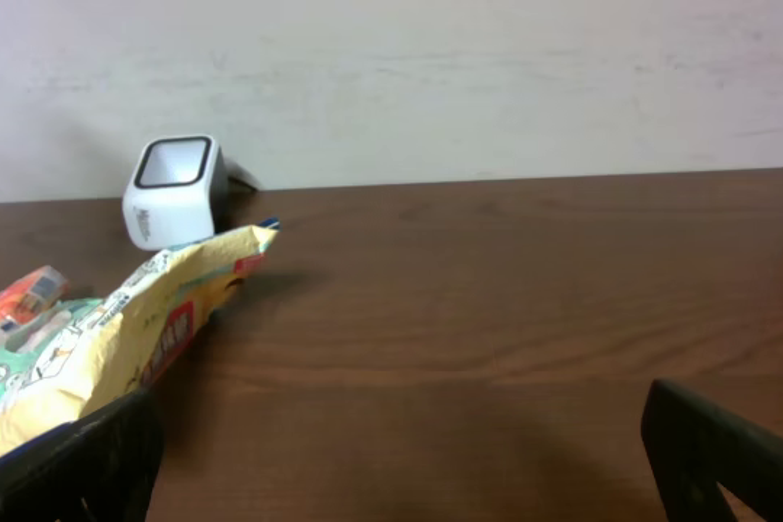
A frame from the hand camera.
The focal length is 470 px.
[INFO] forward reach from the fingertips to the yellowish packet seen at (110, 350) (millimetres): 126
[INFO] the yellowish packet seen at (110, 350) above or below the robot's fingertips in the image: above
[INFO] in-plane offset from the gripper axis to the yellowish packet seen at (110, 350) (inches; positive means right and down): -5.8, 2.8
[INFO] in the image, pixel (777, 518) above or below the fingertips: below
